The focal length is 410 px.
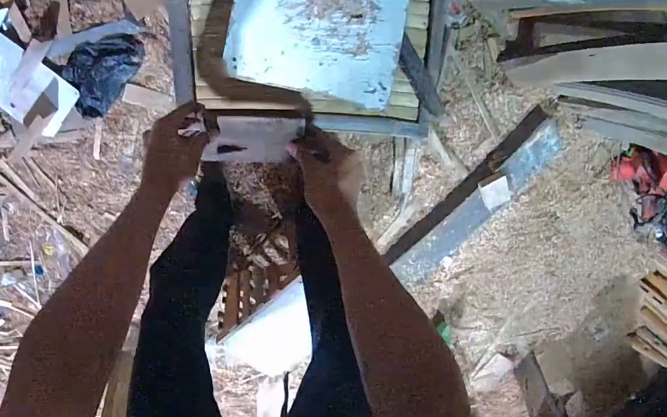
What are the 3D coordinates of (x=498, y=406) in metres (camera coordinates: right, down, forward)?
(0.811, 0.857, 1.604)

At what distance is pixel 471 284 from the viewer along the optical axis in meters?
1.339

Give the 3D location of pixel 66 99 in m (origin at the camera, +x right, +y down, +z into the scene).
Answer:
(-0.635, -0.287, 0.819)

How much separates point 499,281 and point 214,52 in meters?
1.193

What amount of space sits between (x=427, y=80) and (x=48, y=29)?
84.4 cm

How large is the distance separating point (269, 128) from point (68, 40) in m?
0.638

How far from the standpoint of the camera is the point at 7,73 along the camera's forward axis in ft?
2.346

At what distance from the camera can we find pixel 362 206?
1.143m

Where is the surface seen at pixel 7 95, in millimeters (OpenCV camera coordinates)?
(-792, -314, 755)

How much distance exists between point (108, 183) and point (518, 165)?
43.83 inches

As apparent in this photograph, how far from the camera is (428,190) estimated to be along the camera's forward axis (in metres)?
1.097

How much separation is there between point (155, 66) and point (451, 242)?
36.55 inches

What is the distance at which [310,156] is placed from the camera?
54.4 centimetres

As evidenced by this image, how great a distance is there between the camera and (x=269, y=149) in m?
0.555

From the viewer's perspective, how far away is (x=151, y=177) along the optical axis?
1.411 feet

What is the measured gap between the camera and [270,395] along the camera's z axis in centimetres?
145.7

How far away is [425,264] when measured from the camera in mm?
1181
